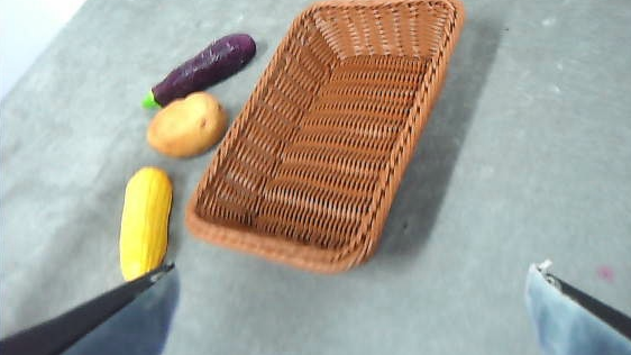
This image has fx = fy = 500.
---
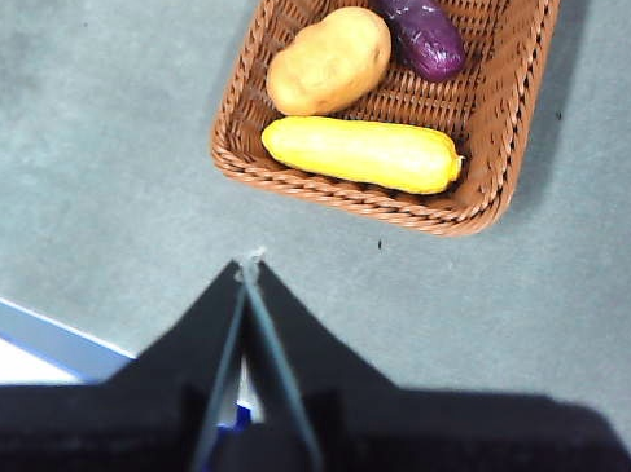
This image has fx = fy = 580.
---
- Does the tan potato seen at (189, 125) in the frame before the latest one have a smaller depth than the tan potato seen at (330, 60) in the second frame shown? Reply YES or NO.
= NO
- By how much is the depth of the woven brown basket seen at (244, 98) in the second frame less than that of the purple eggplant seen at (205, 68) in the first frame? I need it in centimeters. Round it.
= 22
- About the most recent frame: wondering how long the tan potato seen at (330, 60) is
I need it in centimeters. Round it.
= 9
